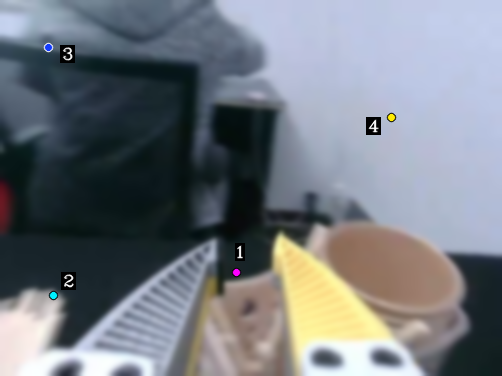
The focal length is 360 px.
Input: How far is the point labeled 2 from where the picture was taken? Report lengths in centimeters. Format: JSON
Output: {"estimate_cm": 40.0}
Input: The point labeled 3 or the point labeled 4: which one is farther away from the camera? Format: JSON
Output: {"estimate": "point labeled 4"}
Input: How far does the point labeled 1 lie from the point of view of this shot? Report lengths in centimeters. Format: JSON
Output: {"estimate_cm": 46.7}
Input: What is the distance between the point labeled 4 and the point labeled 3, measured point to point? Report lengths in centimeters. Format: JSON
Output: {"estimate_cm": 102.6}
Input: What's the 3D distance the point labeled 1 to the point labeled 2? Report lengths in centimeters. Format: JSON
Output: {"estimate_cm": 21.5}
